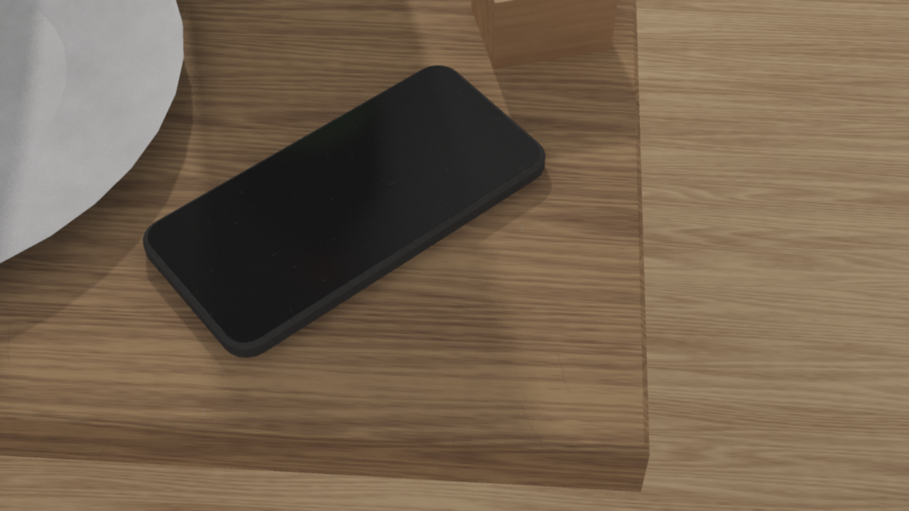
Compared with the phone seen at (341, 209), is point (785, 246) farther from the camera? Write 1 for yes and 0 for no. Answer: 1
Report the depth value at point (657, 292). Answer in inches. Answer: 51.5
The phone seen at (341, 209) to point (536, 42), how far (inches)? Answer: 4.5
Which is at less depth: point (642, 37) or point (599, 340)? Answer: point (599, 340)
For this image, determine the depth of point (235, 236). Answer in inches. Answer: 19.0
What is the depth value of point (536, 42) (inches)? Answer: 21.2
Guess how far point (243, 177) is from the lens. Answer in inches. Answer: 19.7
